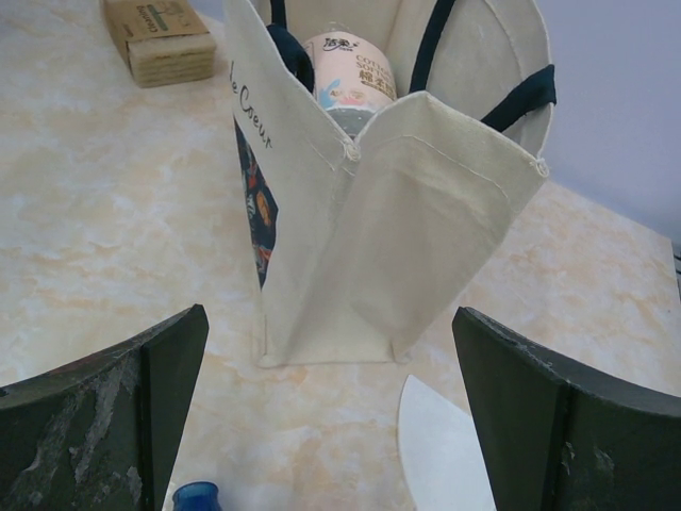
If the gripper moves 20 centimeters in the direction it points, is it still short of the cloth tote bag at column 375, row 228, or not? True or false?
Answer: false
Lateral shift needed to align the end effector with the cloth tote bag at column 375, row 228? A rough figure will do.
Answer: right 3 centimeters
